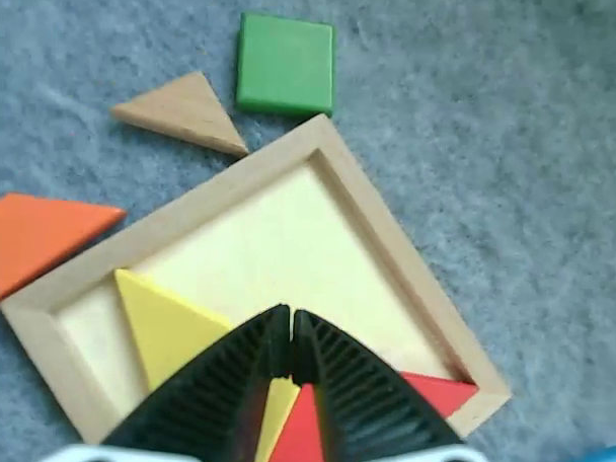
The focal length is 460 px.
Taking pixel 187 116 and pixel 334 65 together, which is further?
pixel 334 65

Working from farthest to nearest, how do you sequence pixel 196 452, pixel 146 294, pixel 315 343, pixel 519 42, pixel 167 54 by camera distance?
1. pixel 519 42
2. pixel 167 54
3. pixel 146 294
4. pixel 315 343
5. pixel 196 452

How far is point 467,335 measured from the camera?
6.31 inches

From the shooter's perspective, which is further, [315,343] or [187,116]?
[187,116]

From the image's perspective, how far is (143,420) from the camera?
8.3 centimetres

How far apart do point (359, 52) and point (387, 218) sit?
7.0cm

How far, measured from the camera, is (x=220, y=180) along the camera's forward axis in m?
0.16

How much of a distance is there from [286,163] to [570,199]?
0.394 feet

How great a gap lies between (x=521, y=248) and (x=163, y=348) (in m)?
0.14

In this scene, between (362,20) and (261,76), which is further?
(362,20)

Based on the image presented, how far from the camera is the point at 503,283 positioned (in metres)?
0.17

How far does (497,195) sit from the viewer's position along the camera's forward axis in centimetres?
18.2

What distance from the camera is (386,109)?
0.18m

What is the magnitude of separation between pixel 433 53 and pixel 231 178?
0.10m

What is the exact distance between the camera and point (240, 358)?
4.00 inches

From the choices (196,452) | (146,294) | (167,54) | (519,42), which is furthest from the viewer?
(519,42)

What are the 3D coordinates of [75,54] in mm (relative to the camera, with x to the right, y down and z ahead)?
(-82, -62, 164)

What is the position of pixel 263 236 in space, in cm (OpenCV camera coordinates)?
(-1.6, 0.2, 16.2)

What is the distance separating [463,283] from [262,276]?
7.6cm

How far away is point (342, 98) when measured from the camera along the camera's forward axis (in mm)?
178

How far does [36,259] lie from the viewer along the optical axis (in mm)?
143

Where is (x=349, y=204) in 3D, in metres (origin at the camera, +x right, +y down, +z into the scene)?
(0.015, -0.010, 0.167)

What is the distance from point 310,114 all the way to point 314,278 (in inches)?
2.35
